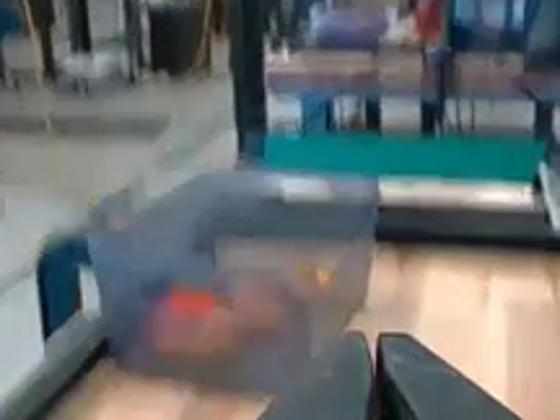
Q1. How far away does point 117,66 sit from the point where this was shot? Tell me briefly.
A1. Relative to the camera, point 117,66 sits at a depth of 5.191 metres.

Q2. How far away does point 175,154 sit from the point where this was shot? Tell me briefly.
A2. Relative to the camera, point 175,154 sits at a depth of 4.477 metres.

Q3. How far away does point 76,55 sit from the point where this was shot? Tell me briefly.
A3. Relative to the camera, point 76,55 sits at a depth of 5.100 metres.

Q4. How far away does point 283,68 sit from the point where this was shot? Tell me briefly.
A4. Relative to the camera, point 283,68 sits at a depth of 1.724 metres.

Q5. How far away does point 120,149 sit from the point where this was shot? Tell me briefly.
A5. Relative to the camera, point 120,149 sits at a depth of 4.546 metres.

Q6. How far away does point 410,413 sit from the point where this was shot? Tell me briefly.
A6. Relative to the camera, point 410,413 sits at a depth of 0.081 metres.

